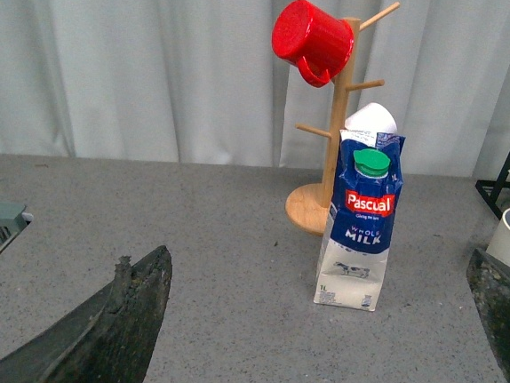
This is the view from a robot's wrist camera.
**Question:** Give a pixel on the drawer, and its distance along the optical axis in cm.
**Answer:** Not visible

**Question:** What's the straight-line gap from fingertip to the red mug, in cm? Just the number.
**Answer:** 32.9

